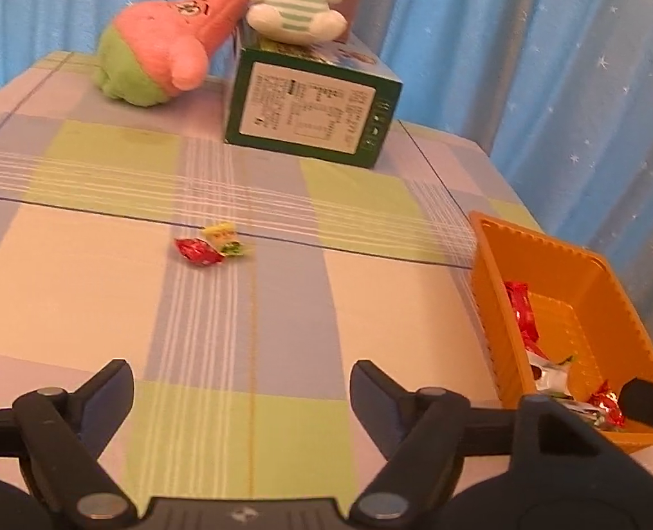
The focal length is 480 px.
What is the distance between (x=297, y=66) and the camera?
52.9cm

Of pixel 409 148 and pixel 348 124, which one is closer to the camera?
pixel 348 124

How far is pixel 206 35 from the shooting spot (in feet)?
1.912

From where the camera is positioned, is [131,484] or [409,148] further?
[409,148]

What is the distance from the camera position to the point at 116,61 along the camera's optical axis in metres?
0.538

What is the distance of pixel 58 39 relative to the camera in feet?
2.863

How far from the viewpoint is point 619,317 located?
1.554 feet

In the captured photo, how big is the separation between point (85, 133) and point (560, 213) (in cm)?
92.8

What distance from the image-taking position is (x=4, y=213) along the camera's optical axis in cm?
36.6

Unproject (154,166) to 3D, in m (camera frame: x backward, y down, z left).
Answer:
(-0.490, -0.108, 0.185)

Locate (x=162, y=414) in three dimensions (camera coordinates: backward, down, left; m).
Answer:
(-0.290, 0.098, 0.104)

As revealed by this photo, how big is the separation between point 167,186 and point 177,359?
0.213m

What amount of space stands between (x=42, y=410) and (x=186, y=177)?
43.9cm

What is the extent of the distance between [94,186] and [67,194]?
31 mm

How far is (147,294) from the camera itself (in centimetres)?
36.0

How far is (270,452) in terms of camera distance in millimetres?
297

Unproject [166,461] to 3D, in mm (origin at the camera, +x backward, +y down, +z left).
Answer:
(-266, 122, 94)

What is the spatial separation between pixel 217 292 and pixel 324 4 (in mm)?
373

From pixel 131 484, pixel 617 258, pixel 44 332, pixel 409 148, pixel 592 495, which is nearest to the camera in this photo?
pixel 592 495

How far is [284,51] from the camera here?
1.716 feet

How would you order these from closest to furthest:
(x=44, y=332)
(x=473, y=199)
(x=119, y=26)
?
(x=44, y=332) < (x=119, y=26) < (x=473, y=199)

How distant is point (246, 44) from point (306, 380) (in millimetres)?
387
